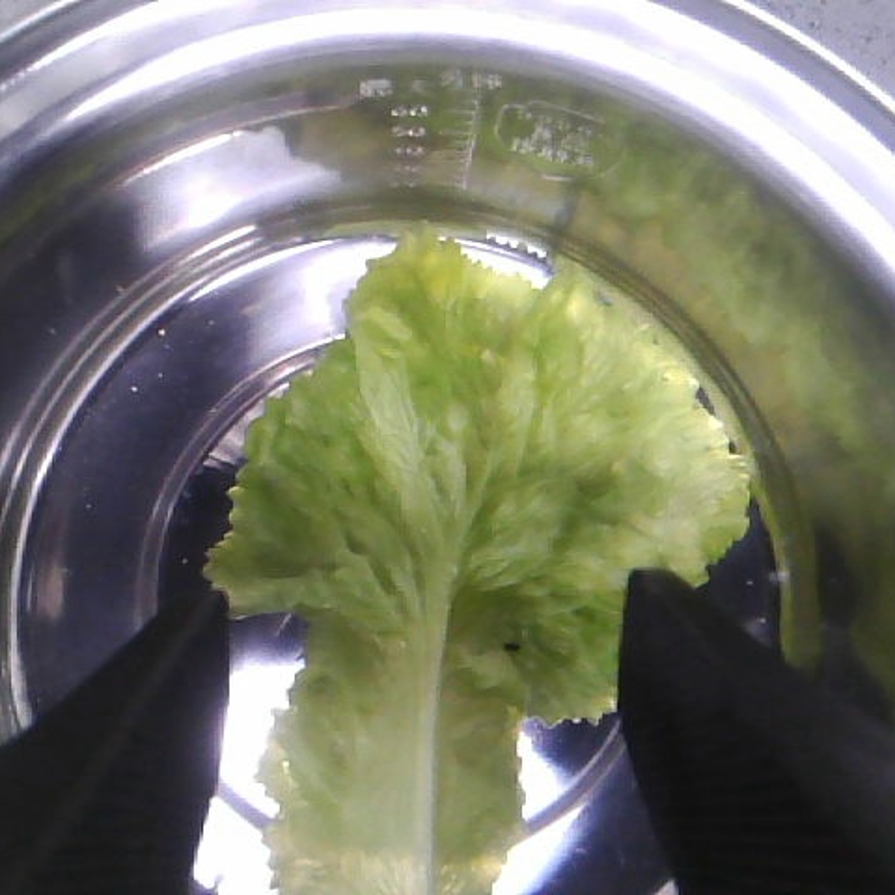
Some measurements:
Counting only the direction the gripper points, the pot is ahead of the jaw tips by 2.9 inches.
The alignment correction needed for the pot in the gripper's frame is 2.8 inches left and 1.2 inches up.
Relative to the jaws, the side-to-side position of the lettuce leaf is 0.6 inches right.
